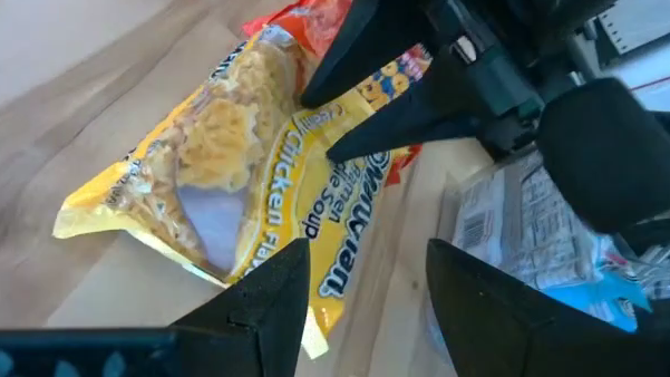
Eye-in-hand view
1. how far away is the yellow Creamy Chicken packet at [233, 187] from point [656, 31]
4750 mm
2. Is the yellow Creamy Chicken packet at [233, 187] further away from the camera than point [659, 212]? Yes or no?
Yes
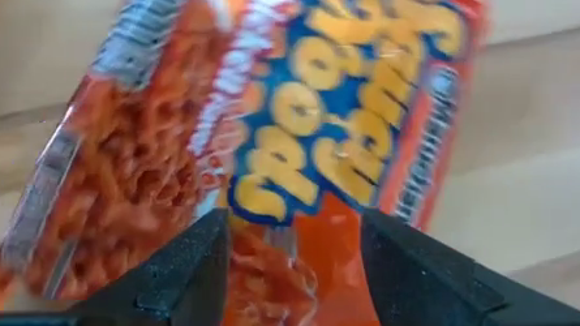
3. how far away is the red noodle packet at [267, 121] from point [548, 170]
144 mm
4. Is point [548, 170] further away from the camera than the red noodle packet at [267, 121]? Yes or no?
Yes
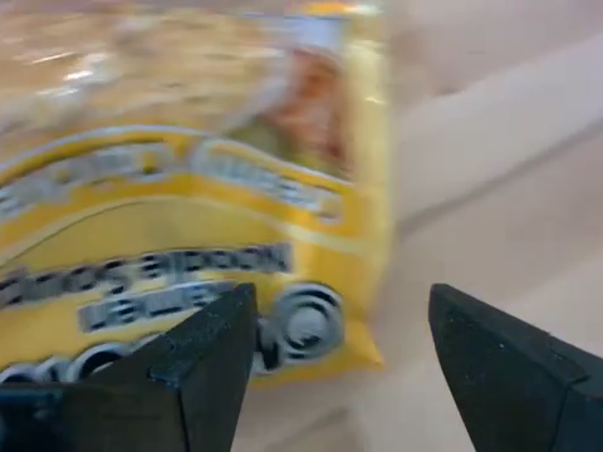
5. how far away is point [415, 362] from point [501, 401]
82 mm
